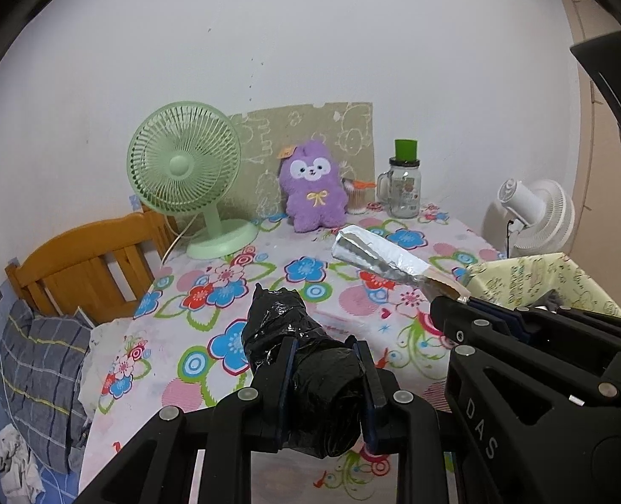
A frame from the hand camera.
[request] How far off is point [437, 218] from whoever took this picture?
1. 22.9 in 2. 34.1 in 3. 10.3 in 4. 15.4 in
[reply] 1. 22.9 in
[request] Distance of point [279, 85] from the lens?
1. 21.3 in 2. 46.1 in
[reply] 1. 21.3 in
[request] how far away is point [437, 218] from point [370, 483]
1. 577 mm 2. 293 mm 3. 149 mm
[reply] 1. 577 mm
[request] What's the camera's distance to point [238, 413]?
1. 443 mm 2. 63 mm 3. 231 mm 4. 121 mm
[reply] 2. 63 mm
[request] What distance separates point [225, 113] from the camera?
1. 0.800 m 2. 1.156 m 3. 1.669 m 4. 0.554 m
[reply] 4. 0.554 m
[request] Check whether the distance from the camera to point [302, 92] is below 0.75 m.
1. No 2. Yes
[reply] 2. Yes
